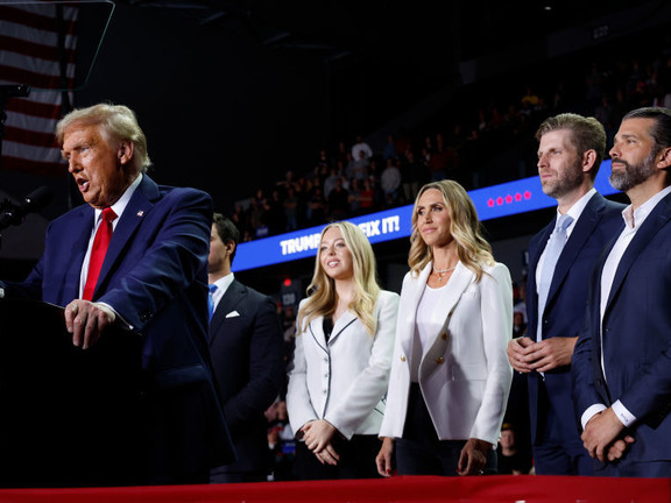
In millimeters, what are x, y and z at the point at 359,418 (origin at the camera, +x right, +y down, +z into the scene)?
(96, 676, 3746)

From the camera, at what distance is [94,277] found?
239 cm

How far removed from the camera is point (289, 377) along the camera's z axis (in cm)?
412

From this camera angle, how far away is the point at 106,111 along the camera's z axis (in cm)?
252

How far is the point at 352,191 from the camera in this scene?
15.7 meters

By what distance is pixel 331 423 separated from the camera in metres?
3.70

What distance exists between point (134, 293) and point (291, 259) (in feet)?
43.8

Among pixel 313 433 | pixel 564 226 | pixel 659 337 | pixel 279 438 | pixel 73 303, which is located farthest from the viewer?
pixel 279 438

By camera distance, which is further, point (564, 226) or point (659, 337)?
point (564, 226)

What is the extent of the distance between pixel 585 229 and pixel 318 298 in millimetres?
1343

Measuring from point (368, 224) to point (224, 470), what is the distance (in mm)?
10892

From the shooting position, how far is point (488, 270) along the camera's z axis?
3.44m

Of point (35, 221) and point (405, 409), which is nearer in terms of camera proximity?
point (405, 409)

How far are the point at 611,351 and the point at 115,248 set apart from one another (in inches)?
52.1

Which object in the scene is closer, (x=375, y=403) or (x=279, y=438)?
(x=375, y=403)

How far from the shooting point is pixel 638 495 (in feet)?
4.96

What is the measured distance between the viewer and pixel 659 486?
152cm

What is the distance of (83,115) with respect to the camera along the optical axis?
250 centimetres

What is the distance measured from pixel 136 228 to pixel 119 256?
92 mm

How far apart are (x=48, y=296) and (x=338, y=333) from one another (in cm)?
165

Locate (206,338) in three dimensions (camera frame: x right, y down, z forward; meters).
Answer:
(-0.34, 0.23, 2.40)

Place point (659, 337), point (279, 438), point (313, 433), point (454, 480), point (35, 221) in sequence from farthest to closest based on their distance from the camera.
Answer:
1. point (35, 221)
2. point (279, 438)
3. point (313, 433)
4. point (659, 337)
5. point (454, 480)

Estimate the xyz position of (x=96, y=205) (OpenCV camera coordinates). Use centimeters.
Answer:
(-65, -13, 250)
